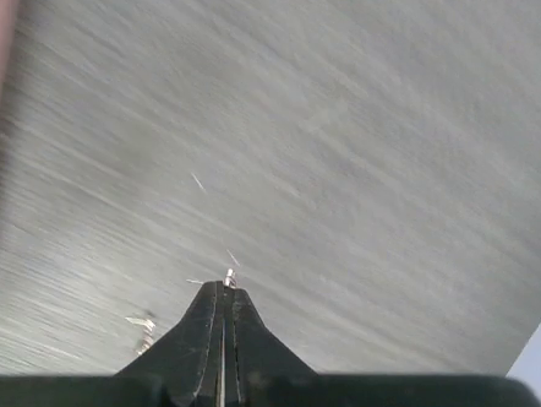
the spot at <175, 289> depth estimate	10.2 inches
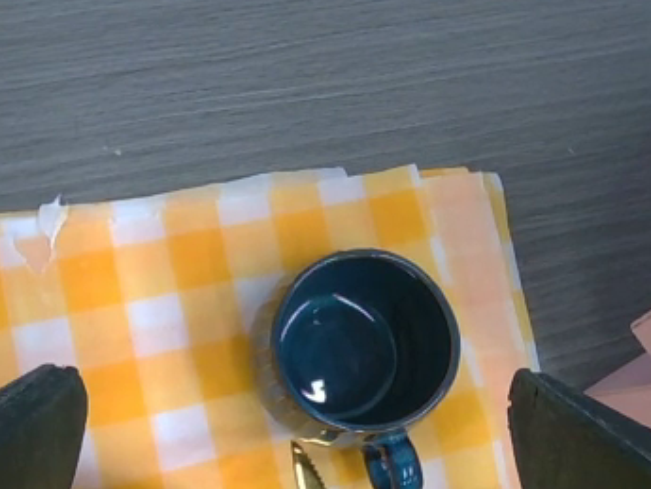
the spot at <202, 76> depth estimate	14.8 inches
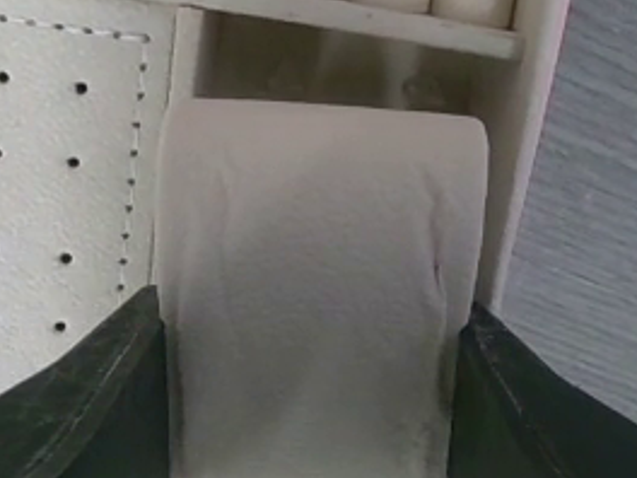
the spot at <1, 377> depth estimate	6.3 inches
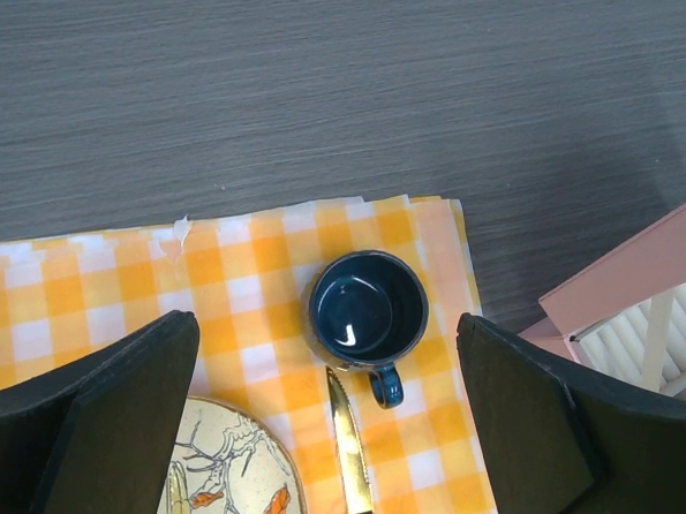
the spot at <223, 377> depth estimate	12.6 inches
